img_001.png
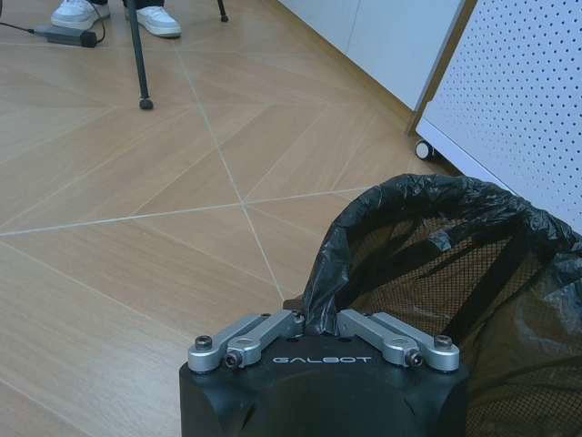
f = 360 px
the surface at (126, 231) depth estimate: 588 millimetres.
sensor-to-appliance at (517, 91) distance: 677 millimetres.
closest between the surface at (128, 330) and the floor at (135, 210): The surface at (128, 330).
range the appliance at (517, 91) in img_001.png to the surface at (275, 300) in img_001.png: 602 millimetres.
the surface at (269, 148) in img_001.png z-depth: 849 millimetres.
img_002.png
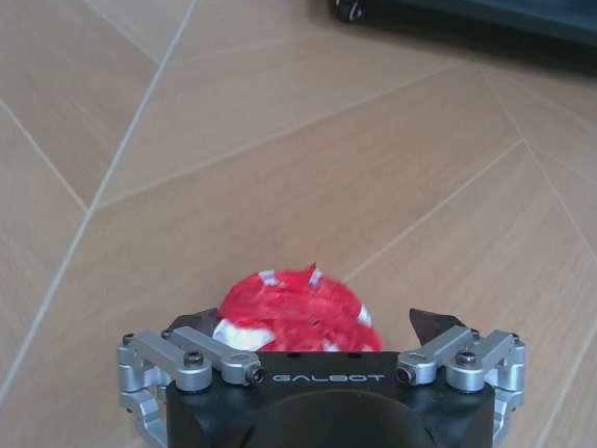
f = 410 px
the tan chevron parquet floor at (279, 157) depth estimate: 311 millimetres.
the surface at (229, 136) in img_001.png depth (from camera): 859 millimetres.
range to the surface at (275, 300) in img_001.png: 539 millimetres.
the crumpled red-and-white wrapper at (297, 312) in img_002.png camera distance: 202 millimetres.
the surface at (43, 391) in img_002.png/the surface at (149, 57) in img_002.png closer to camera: The surface at (43, 391) in img_002.png.
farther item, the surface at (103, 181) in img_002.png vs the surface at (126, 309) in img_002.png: The surface at (103, 181) in img_002.png.
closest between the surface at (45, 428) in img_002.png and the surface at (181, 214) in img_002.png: The surface at (45, 428) in img_002.png.
